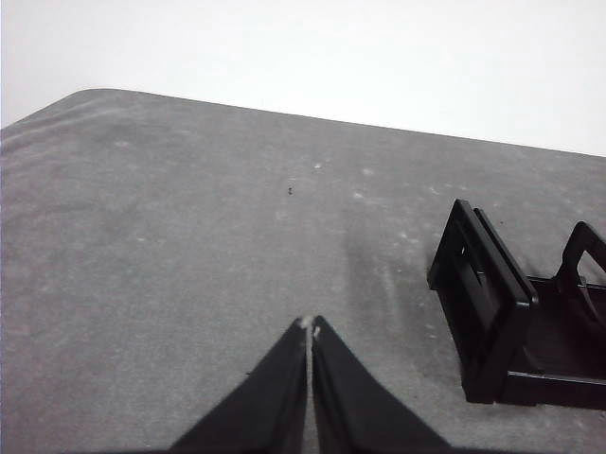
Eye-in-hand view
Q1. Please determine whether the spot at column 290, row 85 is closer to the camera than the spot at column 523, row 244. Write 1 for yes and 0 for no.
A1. 0

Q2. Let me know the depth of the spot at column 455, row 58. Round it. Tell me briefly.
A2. Around 66 cm.

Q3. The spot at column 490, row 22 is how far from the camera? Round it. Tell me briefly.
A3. 63 cm.

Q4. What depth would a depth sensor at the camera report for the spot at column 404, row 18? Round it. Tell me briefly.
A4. 64 cm, roughly.

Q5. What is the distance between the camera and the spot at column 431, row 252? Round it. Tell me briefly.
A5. The spot at column 431, row 252 sits about 41 cm away.

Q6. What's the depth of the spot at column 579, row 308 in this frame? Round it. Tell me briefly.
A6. Close to 33 cm.

